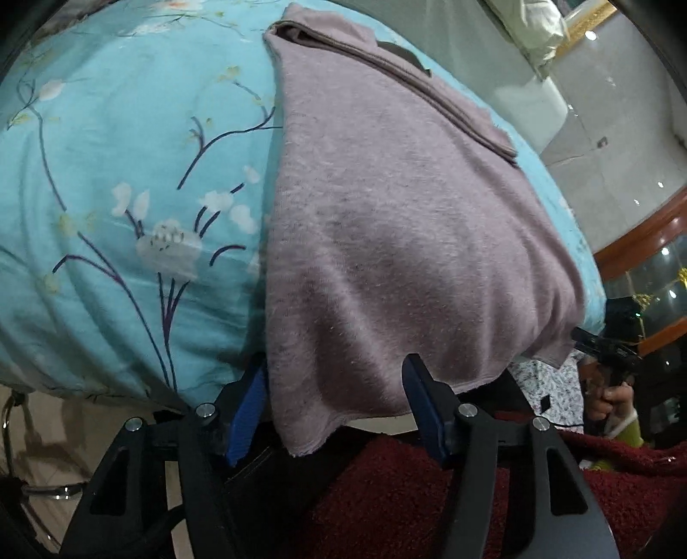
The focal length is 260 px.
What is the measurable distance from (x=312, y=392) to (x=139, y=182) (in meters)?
0.121

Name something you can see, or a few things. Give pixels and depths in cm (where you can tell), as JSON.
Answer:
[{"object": "mauve knit garment", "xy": [387, 207], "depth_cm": 12.4}, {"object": "dark red fleece", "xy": [408, 495]}, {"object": "turquoise floral bedcover", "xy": [120, 172]}]

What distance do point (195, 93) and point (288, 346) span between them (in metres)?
0.153

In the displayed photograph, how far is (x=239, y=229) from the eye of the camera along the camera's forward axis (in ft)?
0.326

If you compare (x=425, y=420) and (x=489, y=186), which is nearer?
(x=425, y=420)

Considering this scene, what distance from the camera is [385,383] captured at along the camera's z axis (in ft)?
0.411

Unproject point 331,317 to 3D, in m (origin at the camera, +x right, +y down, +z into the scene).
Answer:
(-0.003, 0.012, 0.107)

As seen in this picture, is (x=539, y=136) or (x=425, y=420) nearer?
(x=425, y=420)

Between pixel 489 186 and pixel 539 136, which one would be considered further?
pixel 539 136

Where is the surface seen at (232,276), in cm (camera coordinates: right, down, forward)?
(-4.2, -0.5, 10.0)

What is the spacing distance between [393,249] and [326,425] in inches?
3.77

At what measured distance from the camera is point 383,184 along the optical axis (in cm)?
13.1

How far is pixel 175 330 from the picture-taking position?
0.309ft

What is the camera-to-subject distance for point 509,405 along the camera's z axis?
347mm

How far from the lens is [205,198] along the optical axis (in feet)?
0.305

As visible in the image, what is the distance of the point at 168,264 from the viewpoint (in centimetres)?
8.8

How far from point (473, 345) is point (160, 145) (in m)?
0.206

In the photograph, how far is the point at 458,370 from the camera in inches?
6.32
